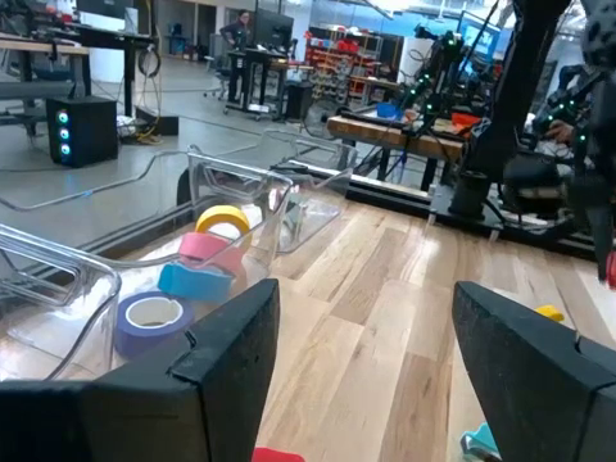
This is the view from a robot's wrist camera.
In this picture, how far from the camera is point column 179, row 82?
204.1 inches.
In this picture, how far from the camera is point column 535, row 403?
2.7 inches.
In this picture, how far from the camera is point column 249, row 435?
3.3 inches.
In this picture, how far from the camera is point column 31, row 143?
150.1 inches.
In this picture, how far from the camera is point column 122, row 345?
12.8 inches.
